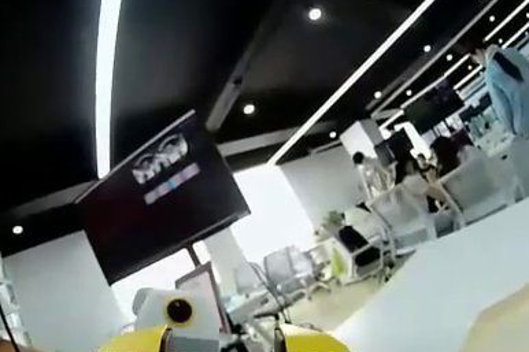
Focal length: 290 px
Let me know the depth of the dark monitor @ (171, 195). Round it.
87 centimeters.
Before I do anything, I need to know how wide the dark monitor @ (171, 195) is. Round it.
34 centimeters.
